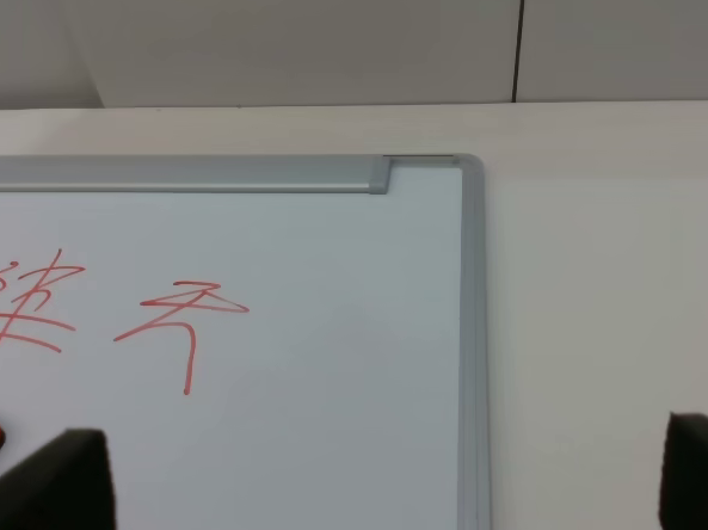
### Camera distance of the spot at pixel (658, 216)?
Maybe 21.1 inches.

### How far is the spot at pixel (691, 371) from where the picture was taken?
17.2 inches.

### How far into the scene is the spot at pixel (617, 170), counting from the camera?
I'd estimate 22.7 inches.

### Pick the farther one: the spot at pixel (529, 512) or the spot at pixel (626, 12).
The spot at pixel (626, 12) is the farther one.

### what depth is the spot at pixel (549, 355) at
17.9 inches, roughly.

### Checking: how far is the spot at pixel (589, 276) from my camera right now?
It's 19.6 inches away.

